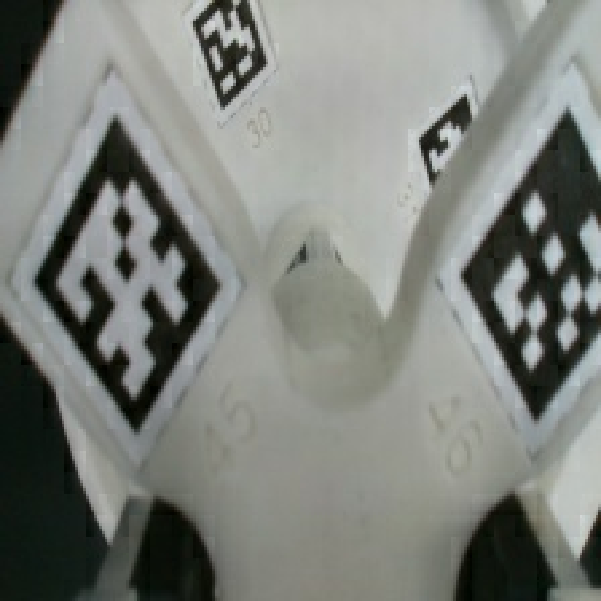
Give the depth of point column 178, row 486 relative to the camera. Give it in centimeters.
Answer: Looks like 6.1 centimeters.
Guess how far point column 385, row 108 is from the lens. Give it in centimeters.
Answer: Roughly 14.4 centimeters from the viewpoint.
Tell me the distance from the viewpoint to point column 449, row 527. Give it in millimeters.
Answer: Estimated at 63 millimeters.
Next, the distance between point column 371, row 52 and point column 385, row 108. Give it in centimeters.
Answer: Straight line: 1.1 centimeters.
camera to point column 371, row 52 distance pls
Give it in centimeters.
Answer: Roughly 14.1 centimeters from the viewpoint.
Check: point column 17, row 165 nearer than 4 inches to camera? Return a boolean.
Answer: true
